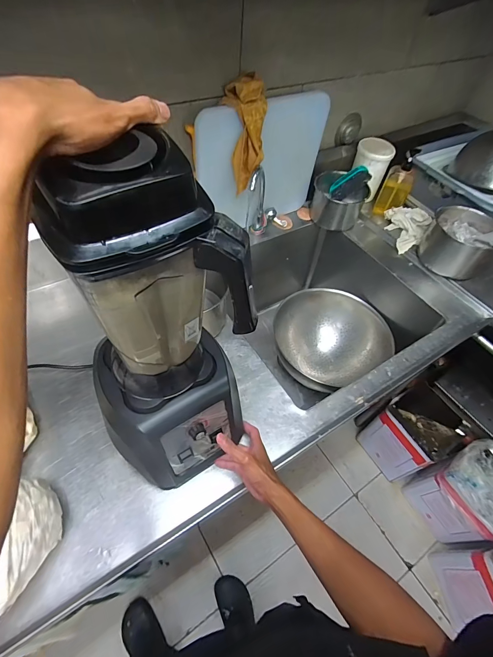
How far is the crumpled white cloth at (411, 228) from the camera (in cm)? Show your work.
Opposite edges: (385, 218), (433, 218)
Physical span: about 15.6 cm
Span in the image = 433 - 385 = 48 px
Focal length: about 320 px
Depth = focal length * physical span / span in the image = 320 * 15.6 / 48 = 104.0 cm
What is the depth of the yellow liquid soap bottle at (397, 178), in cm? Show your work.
Opposite edges: (414, 148), (383, 215)
Physical span: about 24.3 cm
Span in the image = sqrt((414 - 383)^2 + (215 - 148)^2) = 74 px
Depth = focal length * physical span / span in the image = 320 * 24.3 / 74 = 105.1 cm
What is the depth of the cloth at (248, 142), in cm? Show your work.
Opposite edges: (229, 83), (246, 190)
Physical span: about 26.5 cm
Span in the image = sqrt((246 - 229)^2 + (190 - 83)^2) = 108 px
Depth = focal length * physical span / span in the image = 320 * 26.5 / 108 = 78.5 cm
